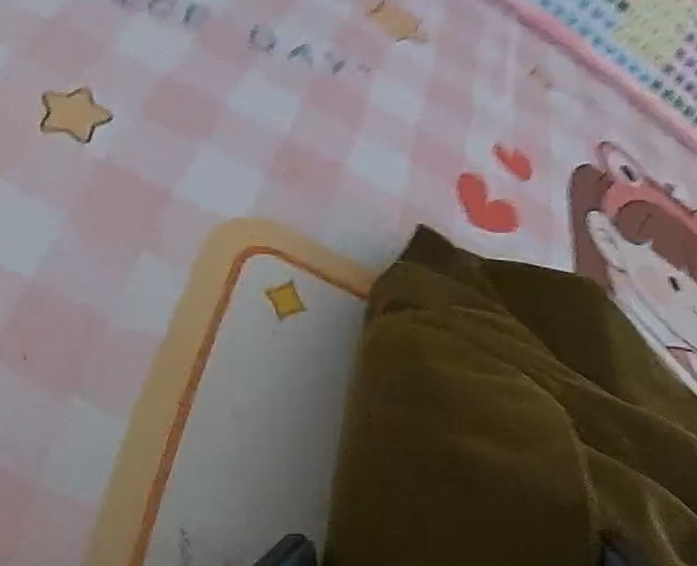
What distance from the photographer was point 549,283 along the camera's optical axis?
0.831 ft

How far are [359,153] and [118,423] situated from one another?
0.507ft

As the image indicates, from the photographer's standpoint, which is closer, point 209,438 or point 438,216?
point 209,438

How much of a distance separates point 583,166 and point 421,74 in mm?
110

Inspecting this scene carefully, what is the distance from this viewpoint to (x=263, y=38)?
0.295 m

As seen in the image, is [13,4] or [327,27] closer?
[13,4]

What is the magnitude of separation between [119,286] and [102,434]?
0.148 feet

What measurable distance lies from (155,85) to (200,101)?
0.018m

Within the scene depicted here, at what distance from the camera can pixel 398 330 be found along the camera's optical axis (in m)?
0.181

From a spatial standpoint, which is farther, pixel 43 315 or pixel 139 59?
pixel 139 59

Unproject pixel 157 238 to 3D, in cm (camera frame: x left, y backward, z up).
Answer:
(5.9, -21.1, 1.4)

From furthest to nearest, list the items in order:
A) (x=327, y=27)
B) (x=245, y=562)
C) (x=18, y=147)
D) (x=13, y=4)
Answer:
(x=327, y=27) → (x=13, y=4) → (x=18, y=147) → (x=245, y=562)

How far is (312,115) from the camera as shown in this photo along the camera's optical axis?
28.1 cm

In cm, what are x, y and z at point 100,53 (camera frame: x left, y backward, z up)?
(9.5, -24.3, 8.7)

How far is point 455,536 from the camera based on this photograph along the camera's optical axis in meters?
0.139

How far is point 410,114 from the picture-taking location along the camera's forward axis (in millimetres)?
318

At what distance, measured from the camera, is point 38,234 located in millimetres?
191

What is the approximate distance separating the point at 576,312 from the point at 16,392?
191 millimetres

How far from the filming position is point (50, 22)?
0.785ft

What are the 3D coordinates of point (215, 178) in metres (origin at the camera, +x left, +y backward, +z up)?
(0.046, -0.236, 0.036)

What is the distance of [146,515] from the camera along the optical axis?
0.532 feet

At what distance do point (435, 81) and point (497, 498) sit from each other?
0.254 m

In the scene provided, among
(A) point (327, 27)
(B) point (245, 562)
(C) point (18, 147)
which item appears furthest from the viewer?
(A) point (327, 27)
